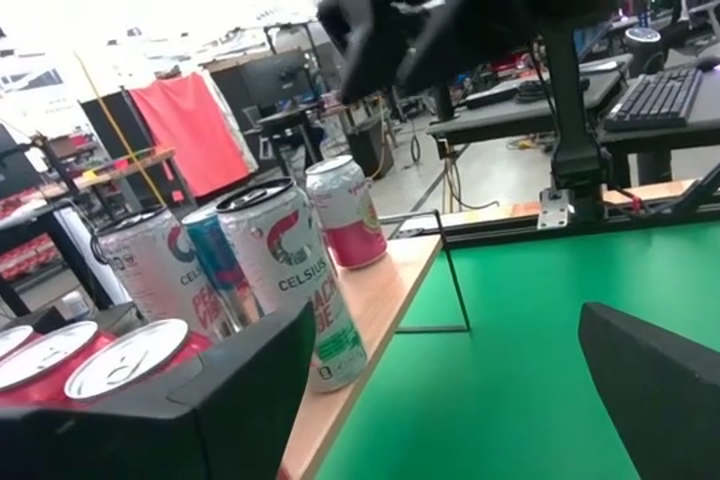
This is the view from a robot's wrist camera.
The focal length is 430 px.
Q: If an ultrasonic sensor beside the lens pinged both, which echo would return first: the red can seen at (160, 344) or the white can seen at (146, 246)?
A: the red can
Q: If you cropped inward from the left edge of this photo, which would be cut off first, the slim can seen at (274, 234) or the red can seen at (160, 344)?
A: the red can
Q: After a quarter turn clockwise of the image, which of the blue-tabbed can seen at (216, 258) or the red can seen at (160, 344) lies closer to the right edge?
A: the blue-tabbed can
